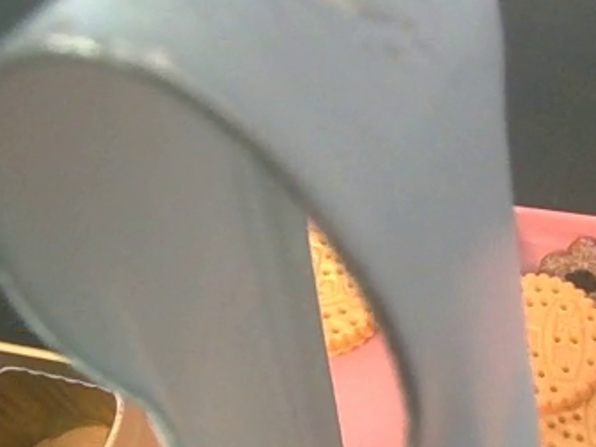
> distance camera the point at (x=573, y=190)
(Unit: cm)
Estimated at 29.5 centimeters.
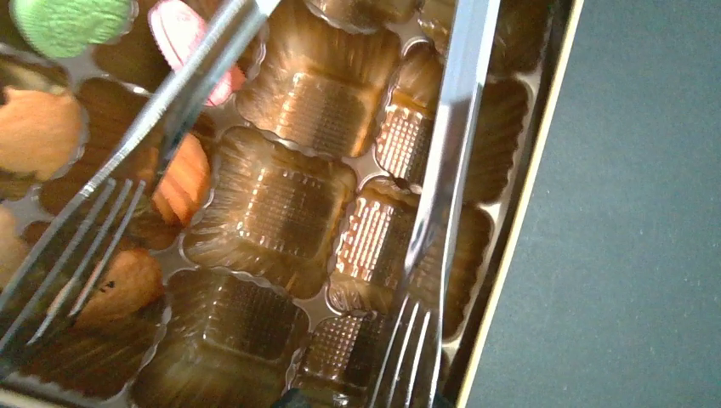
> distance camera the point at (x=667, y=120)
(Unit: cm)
Estimated at 17.1 centimeters.
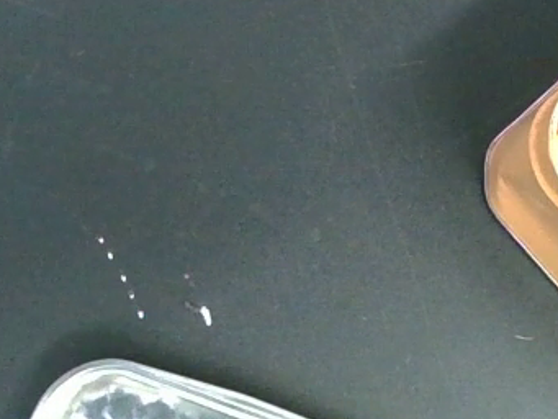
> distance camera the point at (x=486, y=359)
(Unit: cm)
Estimated at 23.0 centimeters.
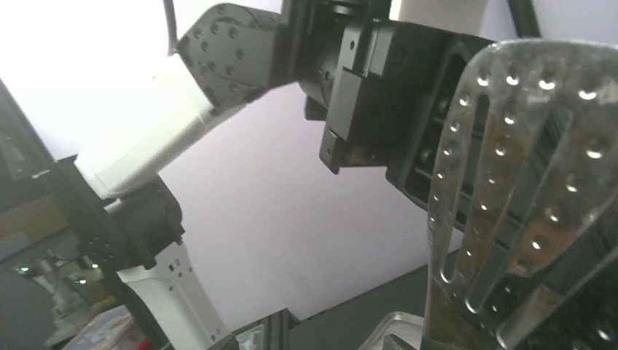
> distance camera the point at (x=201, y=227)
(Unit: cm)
Estimated at 69.7 centimeters.
